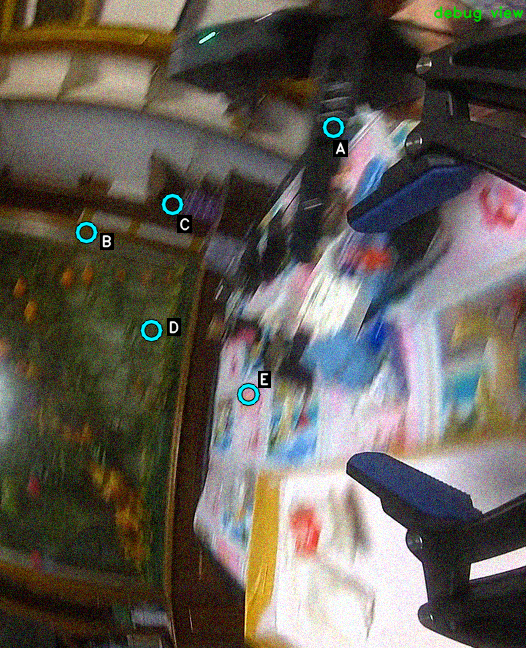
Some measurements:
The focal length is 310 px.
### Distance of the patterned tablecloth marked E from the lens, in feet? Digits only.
1.8

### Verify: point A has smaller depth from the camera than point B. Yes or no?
Yes

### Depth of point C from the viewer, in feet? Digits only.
5.6

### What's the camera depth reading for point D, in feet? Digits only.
5.0

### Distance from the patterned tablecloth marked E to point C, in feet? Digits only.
5.0

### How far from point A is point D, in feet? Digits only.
5.0

